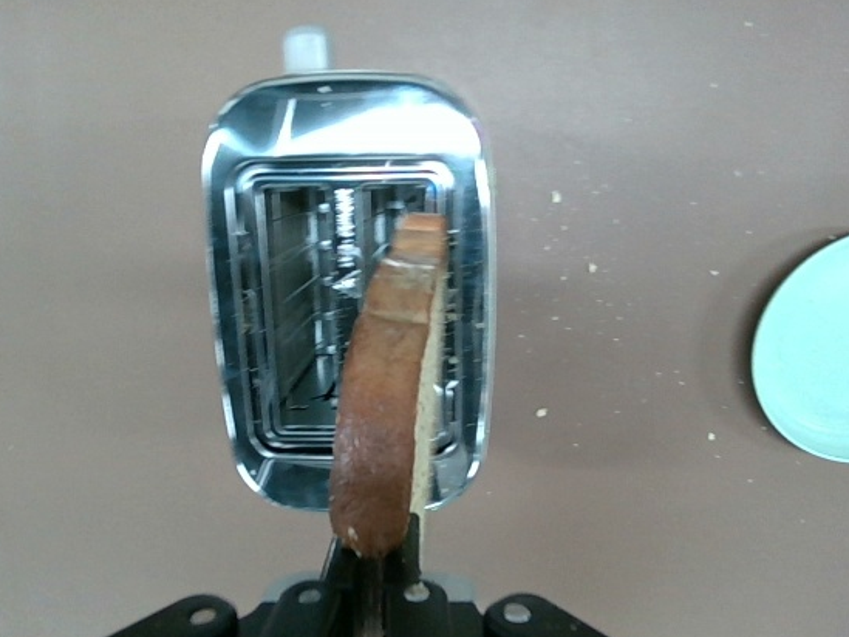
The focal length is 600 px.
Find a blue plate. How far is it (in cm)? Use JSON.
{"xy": [831, 330], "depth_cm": 49.0}
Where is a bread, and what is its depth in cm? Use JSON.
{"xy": [390, 374], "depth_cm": 13.7}
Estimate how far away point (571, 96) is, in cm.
46.1
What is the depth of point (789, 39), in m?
0.444
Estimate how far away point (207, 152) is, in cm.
30.5
